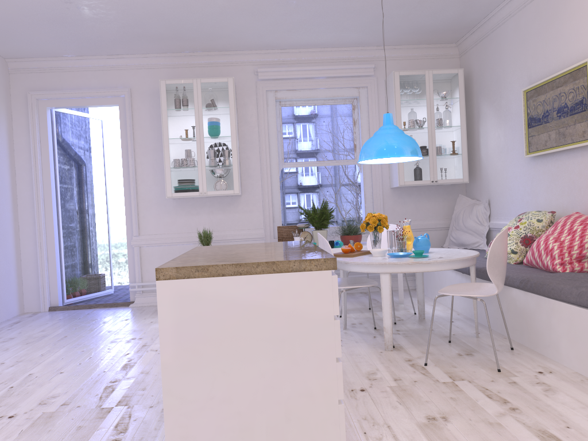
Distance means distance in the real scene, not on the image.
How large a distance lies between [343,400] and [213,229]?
3670mm

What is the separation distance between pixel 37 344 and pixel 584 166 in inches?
185

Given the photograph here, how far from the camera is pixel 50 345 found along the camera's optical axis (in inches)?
169

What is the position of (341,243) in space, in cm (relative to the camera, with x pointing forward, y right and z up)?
(524, 49, -24)

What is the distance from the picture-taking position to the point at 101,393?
302cm

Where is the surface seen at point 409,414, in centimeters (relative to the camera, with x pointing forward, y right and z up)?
(248, 56, -95)

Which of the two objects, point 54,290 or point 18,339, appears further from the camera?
point 54,290

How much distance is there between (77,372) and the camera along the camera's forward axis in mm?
3471

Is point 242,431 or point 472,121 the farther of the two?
point 472,121

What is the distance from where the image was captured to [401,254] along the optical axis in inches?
156

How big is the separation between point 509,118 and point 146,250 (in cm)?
424

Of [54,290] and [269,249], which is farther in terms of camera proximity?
[54,290]

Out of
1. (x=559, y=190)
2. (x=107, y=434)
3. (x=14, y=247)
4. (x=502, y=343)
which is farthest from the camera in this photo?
(x=14, y=247)

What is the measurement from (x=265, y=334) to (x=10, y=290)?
489 cm

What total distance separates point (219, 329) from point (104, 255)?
218 inches

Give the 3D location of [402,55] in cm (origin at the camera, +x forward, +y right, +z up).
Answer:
(616, 131, 199)

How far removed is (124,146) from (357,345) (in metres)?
3.81

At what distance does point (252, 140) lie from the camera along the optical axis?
19.9ft

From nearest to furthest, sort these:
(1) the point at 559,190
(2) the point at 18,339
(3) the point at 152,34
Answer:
(1) the point at 559,190 < (2) the point at 18,339 < (3) the point at 152,34

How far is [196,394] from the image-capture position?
1.83m

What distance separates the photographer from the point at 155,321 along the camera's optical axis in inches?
198

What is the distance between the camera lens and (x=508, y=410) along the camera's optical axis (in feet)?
8.08

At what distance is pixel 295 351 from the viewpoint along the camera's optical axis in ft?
6.08
